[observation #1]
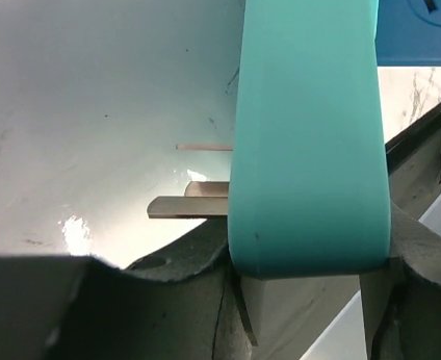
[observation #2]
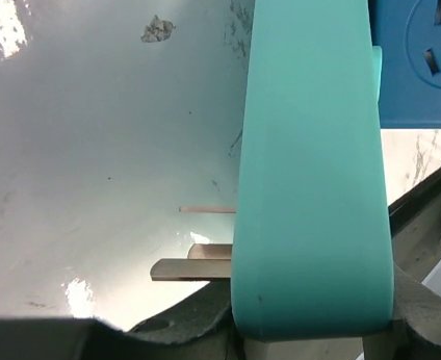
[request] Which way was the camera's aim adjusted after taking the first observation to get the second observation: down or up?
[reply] Up
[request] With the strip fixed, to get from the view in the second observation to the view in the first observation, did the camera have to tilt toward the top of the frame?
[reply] No
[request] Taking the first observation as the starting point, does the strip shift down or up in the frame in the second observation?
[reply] Down
